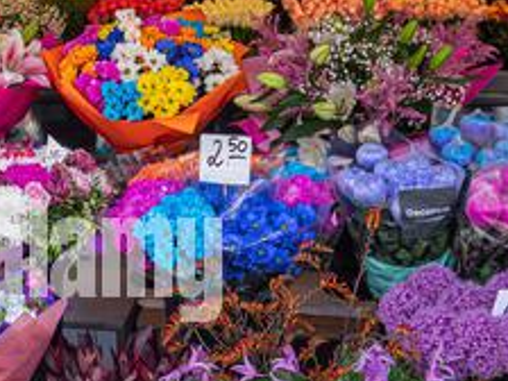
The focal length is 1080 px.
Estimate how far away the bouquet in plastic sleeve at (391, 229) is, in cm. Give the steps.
Endpoints: (374, 142), (375, 298)
Actual size: about 34.4 cm
Size in the image = sqrt((375 - 374)^2 + (298 - 142)^2) = 156 px
Distance from the camera = focal length * actual size / size in the image = 1080 * 34.4 / 156 = 238.2 cm
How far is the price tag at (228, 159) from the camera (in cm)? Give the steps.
Endpoints: (198, 159), (252, 159)
Actual size: about 11.9 cm
Size in the image = 252 - 198 = 54 px
Distance from the camera = focal length * actual size / size in the image = 1080 * 11.9 / 54 = 238.0 cm
